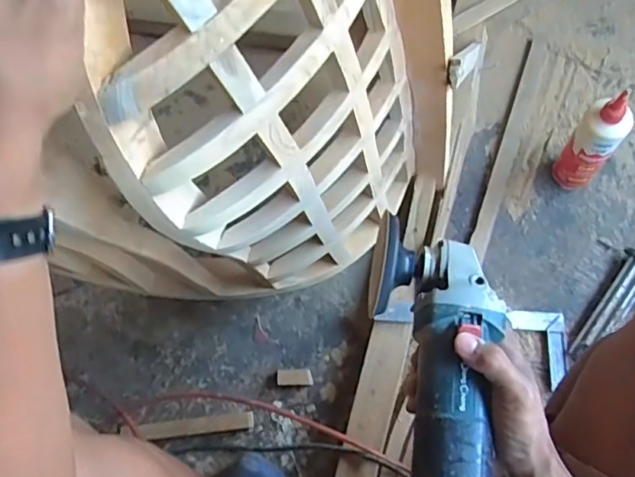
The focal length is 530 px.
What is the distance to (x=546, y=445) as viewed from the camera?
0.388 meters

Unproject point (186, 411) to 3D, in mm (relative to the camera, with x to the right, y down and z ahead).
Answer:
(-199, 266, 828)

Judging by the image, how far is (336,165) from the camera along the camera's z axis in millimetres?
533

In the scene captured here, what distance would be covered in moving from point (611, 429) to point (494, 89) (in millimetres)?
695

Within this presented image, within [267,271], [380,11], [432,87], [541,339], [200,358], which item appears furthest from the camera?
[200,358]

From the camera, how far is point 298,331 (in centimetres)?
84.6

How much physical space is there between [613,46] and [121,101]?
0.922 m

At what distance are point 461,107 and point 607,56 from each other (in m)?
0.342

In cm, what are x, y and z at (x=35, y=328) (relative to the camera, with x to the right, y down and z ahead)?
(-13.5, 4.3, 26.4)

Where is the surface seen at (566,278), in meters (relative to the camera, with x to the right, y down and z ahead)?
(0.393, 0.063, 0.806)

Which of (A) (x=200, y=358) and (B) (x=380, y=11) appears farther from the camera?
(A) (x=200, y=358)

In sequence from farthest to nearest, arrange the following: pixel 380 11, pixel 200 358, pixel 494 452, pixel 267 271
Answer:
pixel 200 358 → pixel 267 271 → pixel 380 11 → pixel 494 452

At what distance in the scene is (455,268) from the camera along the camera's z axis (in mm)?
435

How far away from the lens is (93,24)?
32.3 cm

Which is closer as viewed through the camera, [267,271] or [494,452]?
[494,452]

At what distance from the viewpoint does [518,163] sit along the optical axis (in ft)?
2.871

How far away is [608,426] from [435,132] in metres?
0.391

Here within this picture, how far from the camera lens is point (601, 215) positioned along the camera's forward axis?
0.830 m

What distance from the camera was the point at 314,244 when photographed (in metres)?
0.661

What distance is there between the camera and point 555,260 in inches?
32.26

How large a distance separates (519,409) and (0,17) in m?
0.382

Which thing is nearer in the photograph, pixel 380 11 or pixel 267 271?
pixel 380 11

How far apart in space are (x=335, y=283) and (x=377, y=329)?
11.1cm
